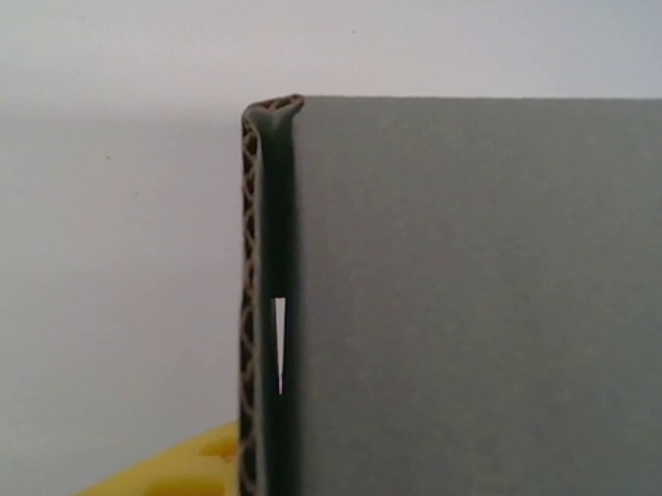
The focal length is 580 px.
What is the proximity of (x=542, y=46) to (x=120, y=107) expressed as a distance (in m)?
0.325

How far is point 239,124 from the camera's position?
311mm

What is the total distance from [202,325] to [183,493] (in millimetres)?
178

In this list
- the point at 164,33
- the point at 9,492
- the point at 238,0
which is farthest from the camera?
the point at 238,0

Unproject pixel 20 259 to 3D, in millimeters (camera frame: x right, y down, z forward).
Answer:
(-129, 5, 231)

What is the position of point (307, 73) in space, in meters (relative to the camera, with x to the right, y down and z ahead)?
(-0.014, -0.106, 0.351)

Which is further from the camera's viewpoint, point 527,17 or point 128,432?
point 527,17

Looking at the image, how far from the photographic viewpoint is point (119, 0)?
33.1cm

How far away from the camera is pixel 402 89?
0.371 metres

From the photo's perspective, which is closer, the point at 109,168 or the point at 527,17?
the point at 109,168

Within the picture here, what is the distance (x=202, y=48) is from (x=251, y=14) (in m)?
0.051

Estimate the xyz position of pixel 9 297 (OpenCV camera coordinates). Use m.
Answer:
(-0.128, 0.020, 0.222)

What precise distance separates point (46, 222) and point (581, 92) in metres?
0.375

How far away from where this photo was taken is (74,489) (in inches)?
7.75

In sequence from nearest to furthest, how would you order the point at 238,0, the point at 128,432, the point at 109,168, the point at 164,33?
the point at 128,432, the point at 109,168, the point at 164,33, the point at 238,0

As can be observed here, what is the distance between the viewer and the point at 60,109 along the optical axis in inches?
10.91

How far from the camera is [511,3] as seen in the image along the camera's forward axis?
474mm

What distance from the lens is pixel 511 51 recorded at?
1.431ft

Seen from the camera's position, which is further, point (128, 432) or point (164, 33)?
point (164, 33)

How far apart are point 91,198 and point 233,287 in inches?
3.05

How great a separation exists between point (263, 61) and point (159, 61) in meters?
0.062

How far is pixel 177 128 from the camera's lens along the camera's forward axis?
295 mm

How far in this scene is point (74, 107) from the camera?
28.1 centimetres
